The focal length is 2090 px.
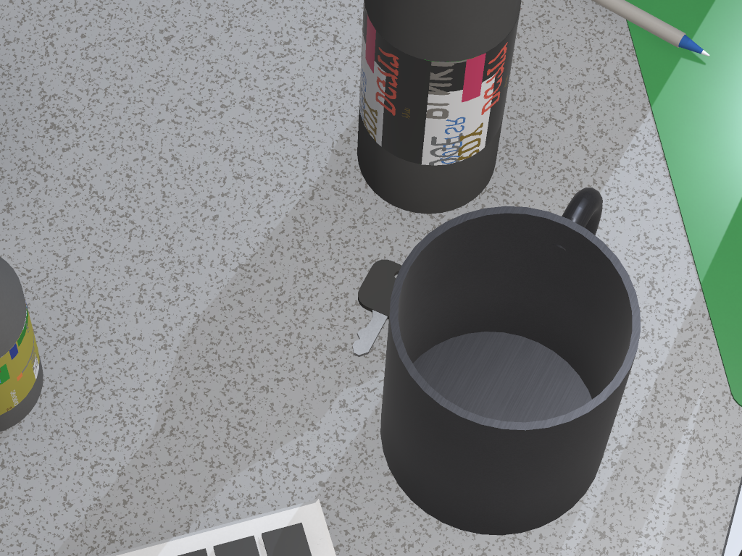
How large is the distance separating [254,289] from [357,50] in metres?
0.13

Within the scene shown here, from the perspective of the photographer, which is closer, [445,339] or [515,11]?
[515,11]

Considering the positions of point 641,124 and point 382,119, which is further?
point 641,124

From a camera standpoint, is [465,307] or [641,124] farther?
[641,124]

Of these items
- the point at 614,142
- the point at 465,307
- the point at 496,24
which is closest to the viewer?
the point at 496,24

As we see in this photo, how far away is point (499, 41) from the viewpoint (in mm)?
789

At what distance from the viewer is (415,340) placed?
2.727 ft

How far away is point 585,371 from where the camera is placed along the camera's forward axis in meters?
0.84

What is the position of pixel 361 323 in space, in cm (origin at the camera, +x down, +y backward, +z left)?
(1.9, -86.2, 0.4)

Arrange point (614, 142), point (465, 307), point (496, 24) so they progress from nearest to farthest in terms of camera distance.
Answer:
1. point (496, 24)
2. point (465, 307)
3. point (614, 142)

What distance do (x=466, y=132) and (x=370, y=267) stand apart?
77 millimetres

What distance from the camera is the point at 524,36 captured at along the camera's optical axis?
3.055ft

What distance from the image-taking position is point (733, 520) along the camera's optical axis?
81.3 cm

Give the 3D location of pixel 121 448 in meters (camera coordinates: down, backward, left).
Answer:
(0.068, -0.832, 0.099)

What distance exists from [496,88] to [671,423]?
0.15 meters

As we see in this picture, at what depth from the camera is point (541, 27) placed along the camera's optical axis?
934mm

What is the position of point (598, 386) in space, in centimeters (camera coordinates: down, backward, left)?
(4.3, -82.9, -9.0)

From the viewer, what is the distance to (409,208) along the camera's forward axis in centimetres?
88.5

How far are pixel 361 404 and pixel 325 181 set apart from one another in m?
0.11

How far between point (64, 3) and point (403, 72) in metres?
0.20

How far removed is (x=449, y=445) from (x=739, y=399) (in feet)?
0.50

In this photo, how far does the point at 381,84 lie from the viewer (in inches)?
32.16

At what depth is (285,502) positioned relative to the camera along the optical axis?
0.82 m
